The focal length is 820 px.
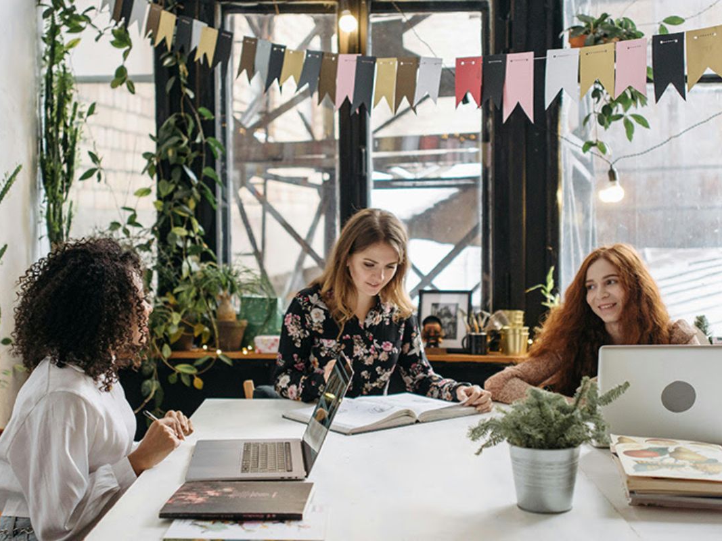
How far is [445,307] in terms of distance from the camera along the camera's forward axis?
359 cm

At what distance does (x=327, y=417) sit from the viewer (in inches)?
64.0

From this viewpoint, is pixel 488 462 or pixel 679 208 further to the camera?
pixel 679 208

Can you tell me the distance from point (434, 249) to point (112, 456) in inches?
89.8

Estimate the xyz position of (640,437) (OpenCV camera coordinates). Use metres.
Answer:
(0.57, 0.34, 1.67)

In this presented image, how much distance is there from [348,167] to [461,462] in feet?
7.20

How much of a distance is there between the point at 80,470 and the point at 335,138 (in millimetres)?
2426

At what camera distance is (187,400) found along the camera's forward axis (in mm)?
3559

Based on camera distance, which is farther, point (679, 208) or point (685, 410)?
point (679, 208)

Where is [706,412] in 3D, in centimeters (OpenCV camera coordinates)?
(73, 30, 173)

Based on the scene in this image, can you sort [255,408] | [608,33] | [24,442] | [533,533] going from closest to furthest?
[533,533] < [24,442] < [255,408] < [608,33]

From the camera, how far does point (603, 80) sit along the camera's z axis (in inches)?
105

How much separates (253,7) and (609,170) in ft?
5.73

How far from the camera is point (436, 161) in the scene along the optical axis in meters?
3.70

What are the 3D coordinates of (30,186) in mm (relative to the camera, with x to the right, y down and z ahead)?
(-1319, -333, 3253)

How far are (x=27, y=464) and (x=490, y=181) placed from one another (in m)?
2.56

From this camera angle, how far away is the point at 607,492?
1493mm

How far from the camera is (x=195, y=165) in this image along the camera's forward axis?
145 inches

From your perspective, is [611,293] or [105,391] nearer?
[105,391]

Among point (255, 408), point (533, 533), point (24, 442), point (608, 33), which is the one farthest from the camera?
point (608, 33)

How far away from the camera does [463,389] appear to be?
2.28 meters

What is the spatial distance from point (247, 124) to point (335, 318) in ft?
4.93

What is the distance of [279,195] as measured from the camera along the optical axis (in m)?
3.76
